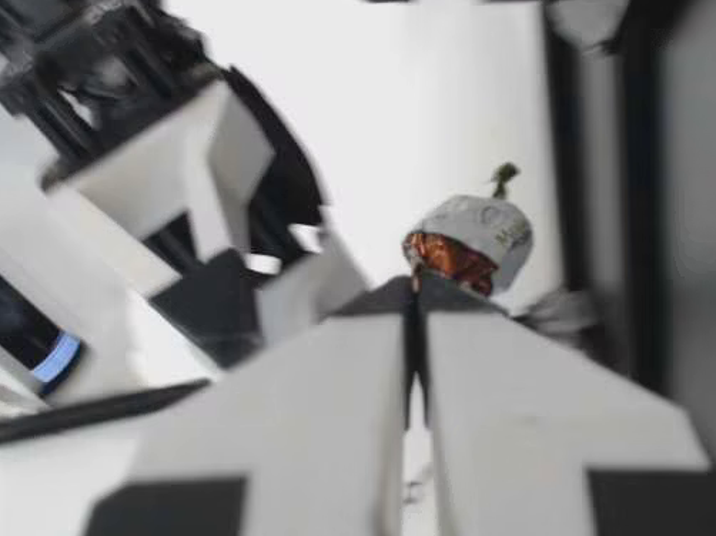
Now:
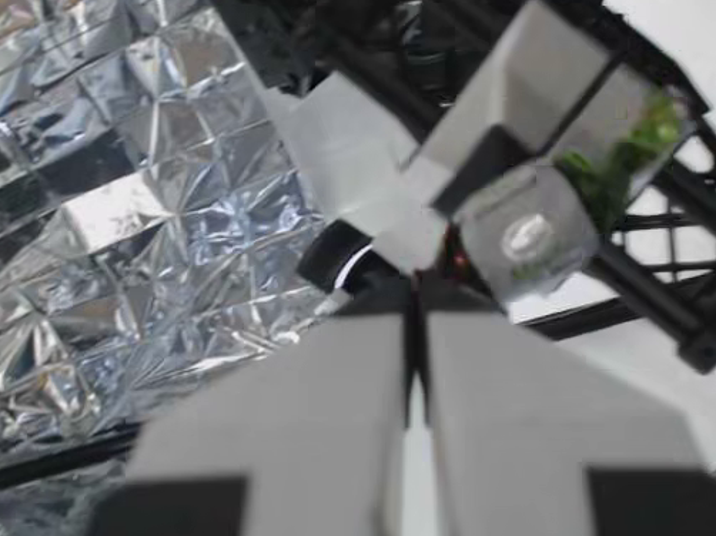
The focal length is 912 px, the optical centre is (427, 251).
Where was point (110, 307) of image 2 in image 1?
out of view
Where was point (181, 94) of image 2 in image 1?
out of view
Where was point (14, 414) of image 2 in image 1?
out of view
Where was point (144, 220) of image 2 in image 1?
out of view
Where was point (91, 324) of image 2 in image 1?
out of view
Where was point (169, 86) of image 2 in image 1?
out of view
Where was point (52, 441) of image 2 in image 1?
out of view
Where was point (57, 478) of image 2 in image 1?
out of view
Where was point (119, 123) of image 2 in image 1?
out of view
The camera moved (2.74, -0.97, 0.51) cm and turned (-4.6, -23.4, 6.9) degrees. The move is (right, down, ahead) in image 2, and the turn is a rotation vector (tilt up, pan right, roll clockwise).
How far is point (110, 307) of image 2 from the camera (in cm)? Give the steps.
In image 1: out of view, so can't triangulate
Depth by eye ≈ 109.4 cm
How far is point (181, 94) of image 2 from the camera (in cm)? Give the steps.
In image 1: out of view, so can't triangulate
Depth by eye ≈ 100.3 cm
